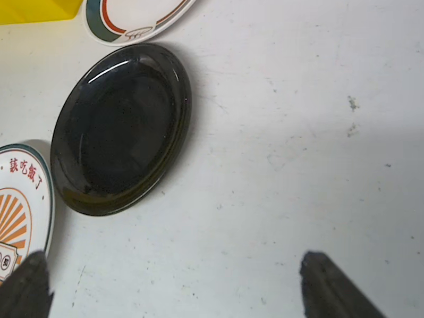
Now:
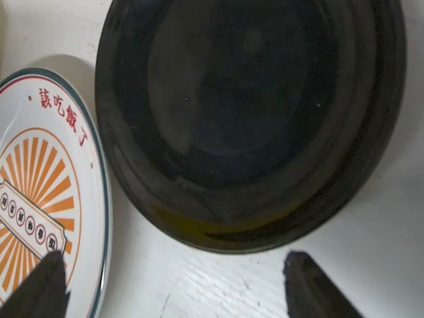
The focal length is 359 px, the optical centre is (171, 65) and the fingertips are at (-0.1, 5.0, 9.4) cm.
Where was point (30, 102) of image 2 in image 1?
[1, 171]
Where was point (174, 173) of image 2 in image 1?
[96, 185]
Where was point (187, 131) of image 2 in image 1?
[104, 164]
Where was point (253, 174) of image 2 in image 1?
[138, 174]
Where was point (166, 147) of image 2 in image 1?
[93, 172]
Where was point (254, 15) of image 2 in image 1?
[141, 103]
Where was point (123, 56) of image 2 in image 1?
[70, 128]
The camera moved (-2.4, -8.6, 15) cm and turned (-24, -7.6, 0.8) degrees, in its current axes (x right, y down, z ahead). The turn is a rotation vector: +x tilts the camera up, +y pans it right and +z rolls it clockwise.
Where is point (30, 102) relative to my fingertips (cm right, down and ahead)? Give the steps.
Match in image 1: (1, 171)
Lens distortion: small, but non-square pixels can throw off triangulation
Depth ~ 25.8 cm
Right of the camera ~ -10.2 cm
Down from the camera ~ 2.5 cm
From the fingertips = (right, down, depth) - fingertips = (-10.2, 2.5, 25.8) - (-0.1, 5.0, 9.4) = (-10.1, -2.5, 16.4) cm
Between the fingers? no
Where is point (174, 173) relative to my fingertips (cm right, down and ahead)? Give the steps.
Match in image 1: (96, 185)
Lens distortion: small
Without the rotation = (96, 185) rotated by (24, 7.6, -0.8) degrees = (148, 30)
Shift in y = 30 - 173 = -143 px
Pixels from centre = 30 - 65 = -35 px
Depth = (focal length * move down - pixels from centre * move ahead) / shift = (359 * (-8.6) - (-35) * 15) / (-143) = (-3087.4 - (-525)) / (-143) = -2562.4 / (-143) = 17.9 cm
Right of the camera ~ 0.1 cm
Down from the camera ~ 5.0 cm
From the fingertips = (right, down, depth) - fingertips = (0.1, 5.0, 17.9) - (-0.1, 5.0, 9.4) = (0.2, 0.0, 8.5) cm
Between the fingers? no
